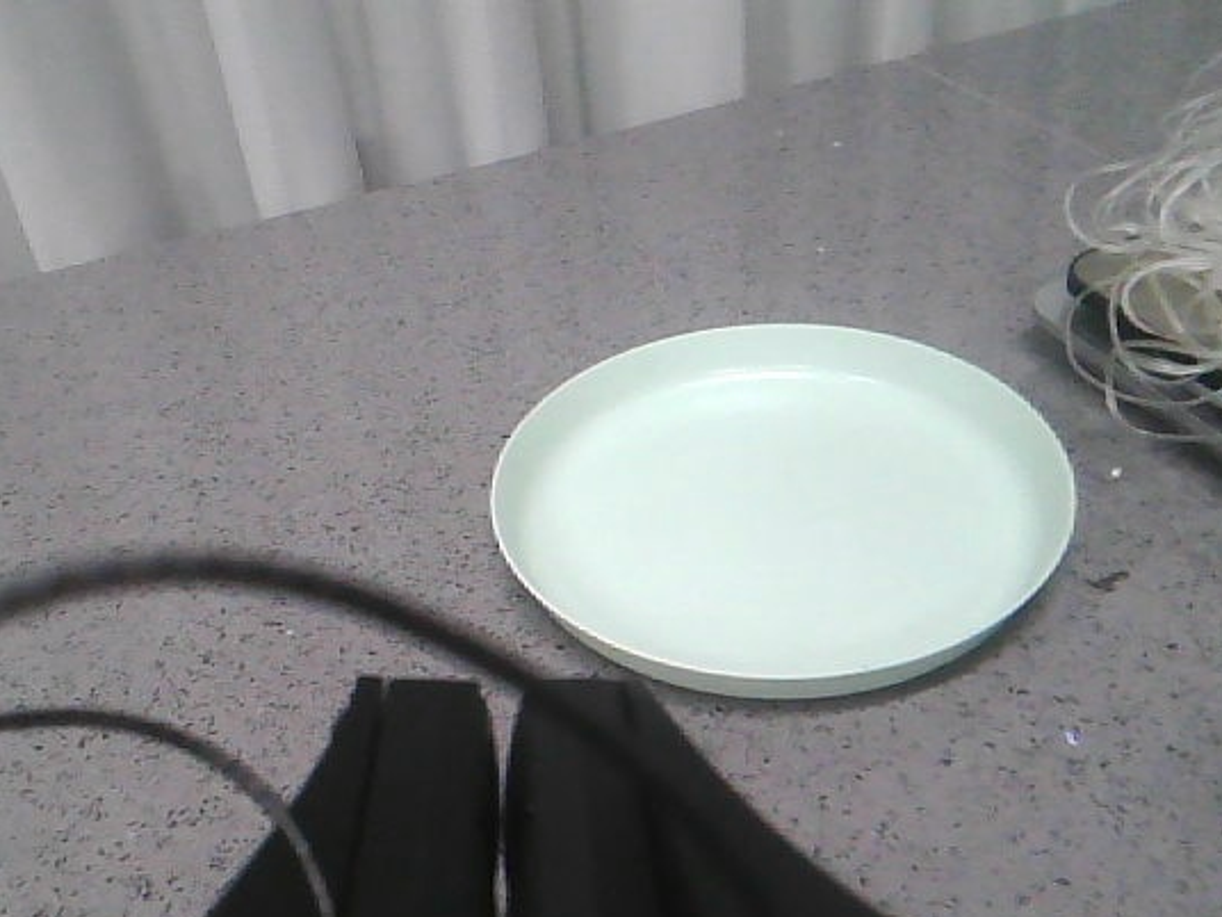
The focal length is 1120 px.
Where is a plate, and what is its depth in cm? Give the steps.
Location: (776, 512)
Endpoints: (491, 510), (1074, 510)
Size in the image = 1074 - 491 = 583 px
True size ≈ 17.7 cm
Distance = focal length × true size / size in the image = 1120 × 17.7 / 583 = 34.0 cm
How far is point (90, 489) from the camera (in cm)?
45.2
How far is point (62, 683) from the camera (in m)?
0.37
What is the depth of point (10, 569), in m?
0.42
